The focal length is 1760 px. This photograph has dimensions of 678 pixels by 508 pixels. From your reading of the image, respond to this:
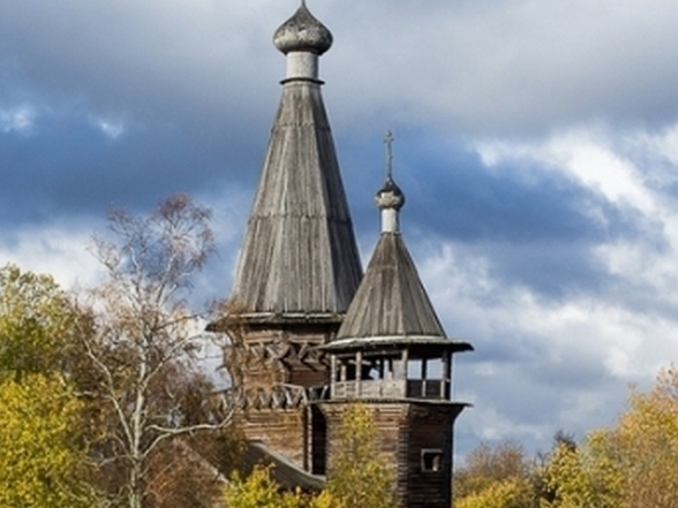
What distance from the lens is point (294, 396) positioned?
45.6 m

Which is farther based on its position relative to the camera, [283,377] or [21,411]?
[283,377]

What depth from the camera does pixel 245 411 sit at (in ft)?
151

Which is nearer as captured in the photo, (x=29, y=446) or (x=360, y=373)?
(x=29, y=446)

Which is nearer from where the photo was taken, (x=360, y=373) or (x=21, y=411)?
(x=21, y=411)

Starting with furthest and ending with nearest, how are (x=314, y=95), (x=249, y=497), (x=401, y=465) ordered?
(x=314, y=95) > (x=401, y=465) > (x=249, y=497)

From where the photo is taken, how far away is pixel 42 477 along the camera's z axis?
115 ft

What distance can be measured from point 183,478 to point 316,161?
14.5 metres

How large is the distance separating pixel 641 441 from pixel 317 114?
14.0 meters

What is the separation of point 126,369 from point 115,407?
1.11 metres

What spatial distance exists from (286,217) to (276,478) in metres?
8.82

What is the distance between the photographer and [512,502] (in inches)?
2629

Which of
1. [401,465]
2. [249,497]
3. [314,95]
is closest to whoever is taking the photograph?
[249,497]

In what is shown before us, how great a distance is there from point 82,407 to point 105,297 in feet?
7.69

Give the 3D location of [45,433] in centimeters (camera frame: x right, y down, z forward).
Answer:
(-584, 358, 3480)

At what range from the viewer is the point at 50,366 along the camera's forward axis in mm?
40847

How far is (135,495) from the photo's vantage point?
115 ft

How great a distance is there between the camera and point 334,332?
46.5 meters

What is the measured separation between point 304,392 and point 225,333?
5620 mm

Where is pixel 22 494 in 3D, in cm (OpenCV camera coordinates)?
(-630, 480, 3476)

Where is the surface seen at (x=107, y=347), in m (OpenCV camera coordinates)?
(-4.81, 1.94, 36.47)

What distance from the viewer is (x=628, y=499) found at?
65.0ft

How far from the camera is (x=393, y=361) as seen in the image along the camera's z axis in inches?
1723
